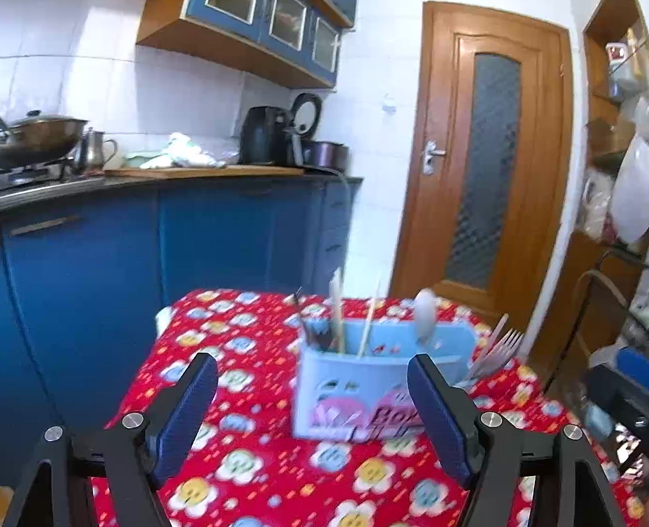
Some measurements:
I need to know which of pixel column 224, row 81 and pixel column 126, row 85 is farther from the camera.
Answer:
Looks like pixel column 224, row 81.
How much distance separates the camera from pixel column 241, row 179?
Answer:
Depth: 86.8 centimetres.
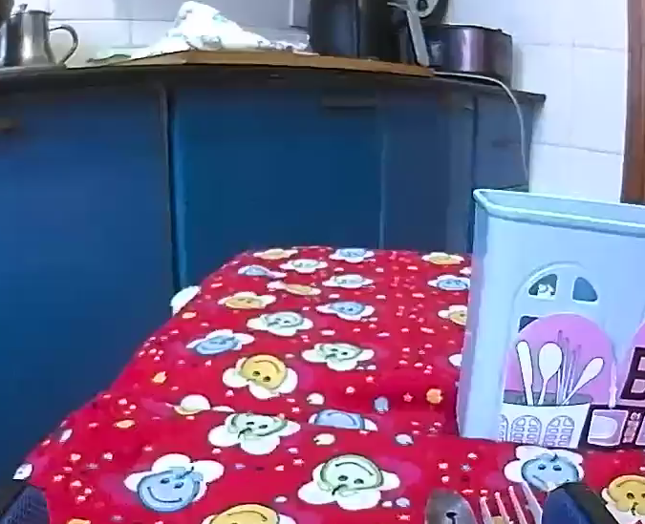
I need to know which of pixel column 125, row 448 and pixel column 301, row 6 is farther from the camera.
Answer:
Looks like pixel column 301, row 6.
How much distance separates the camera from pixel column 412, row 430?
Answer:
Depth: 29.3 centimetres.
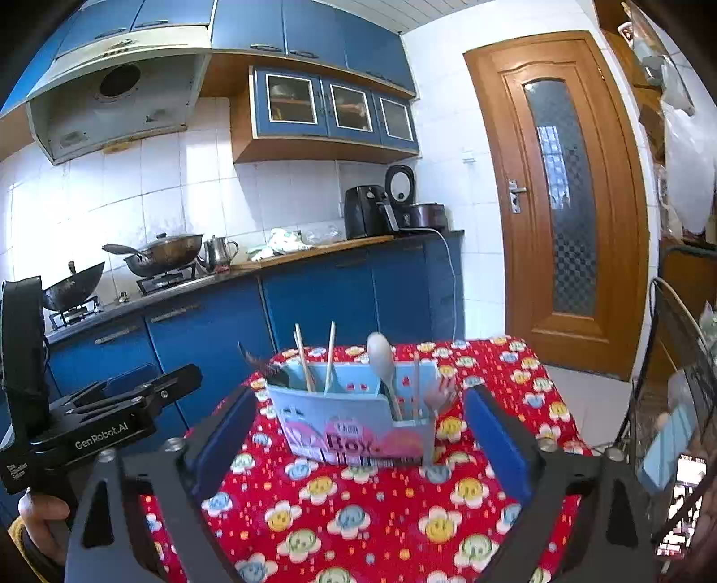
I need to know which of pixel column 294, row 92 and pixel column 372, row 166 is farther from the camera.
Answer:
Looks like pixel column 372, row 166.
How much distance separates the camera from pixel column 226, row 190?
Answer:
Depth: 112.8 centimetres.
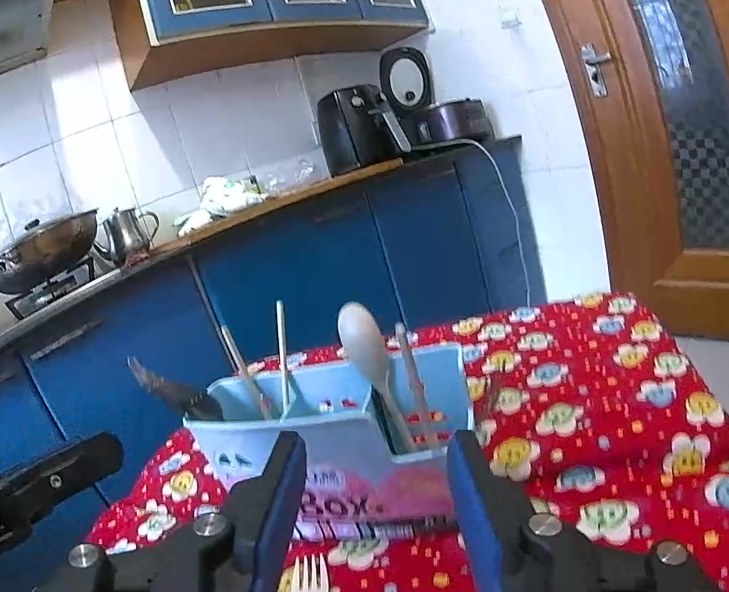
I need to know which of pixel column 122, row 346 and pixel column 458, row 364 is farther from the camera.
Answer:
Looks like pixel column 122, row 346.
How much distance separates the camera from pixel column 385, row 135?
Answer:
Depth: 132.8 centimetres.
